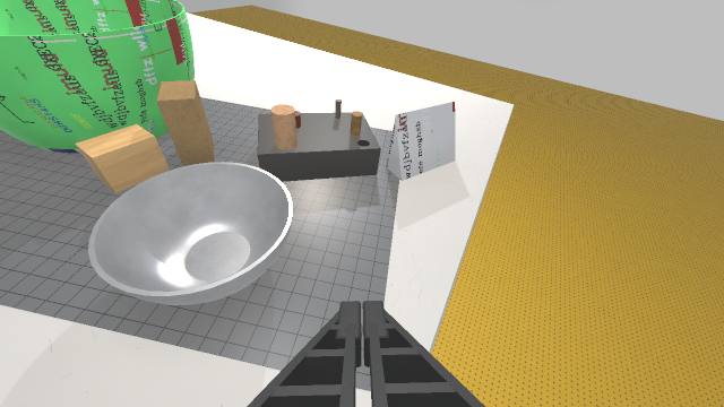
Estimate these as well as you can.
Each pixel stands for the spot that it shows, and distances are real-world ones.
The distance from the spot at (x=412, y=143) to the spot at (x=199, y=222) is 25 cm.
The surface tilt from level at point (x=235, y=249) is 0°.
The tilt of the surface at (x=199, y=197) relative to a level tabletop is 60°.
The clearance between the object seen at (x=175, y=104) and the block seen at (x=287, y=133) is 6 cm.
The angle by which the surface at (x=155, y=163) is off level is 90°.
